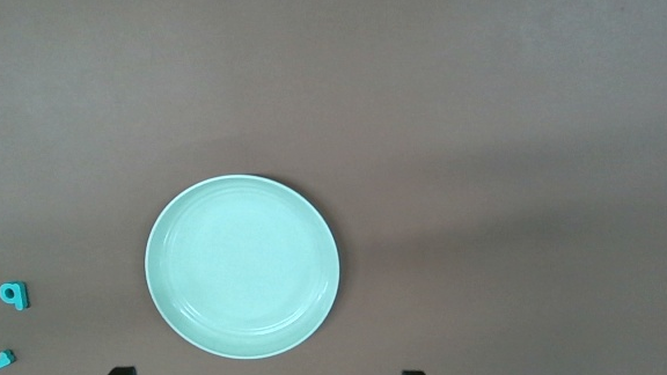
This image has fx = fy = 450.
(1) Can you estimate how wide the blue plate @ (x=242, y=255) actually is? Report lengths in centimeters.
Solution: around 19.8 centimeters
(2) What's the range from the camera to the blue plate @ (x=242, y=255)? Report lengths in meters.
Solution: around 0.475 meters
